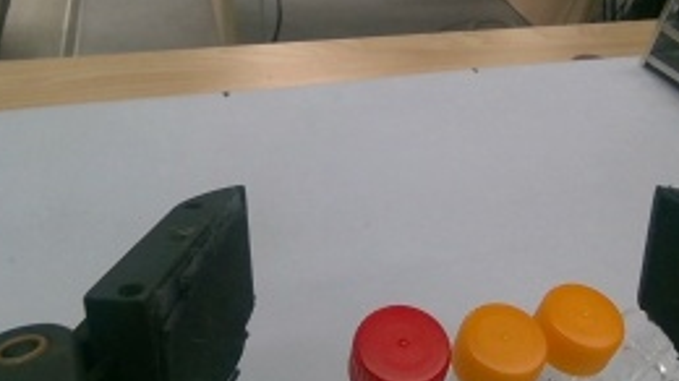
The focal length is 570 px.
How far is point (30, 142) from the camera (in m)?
0.34
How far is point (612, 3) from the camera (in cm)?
182.8
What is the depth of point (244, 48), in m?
0.49
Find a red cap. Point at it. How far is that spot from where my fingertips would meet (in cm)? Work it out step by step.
Where the fingertips would meet: pixel (439, 224), depth ≈ 11.2 cm
Red cap: pixel (403, 343), depth ≈ 11.9 cm
Ahead = object depth - fingertip depth = 11.9 - 11.2 = 0.7 cm
Right of the fingertips ≈ -0.7 cm
Down from the fingertips ≈ 2.5 cm
Straight-line distance = √(ahead² + right² + down²) = √(0.7² + (-0.7)² + 2.5²) = 2.7 cm
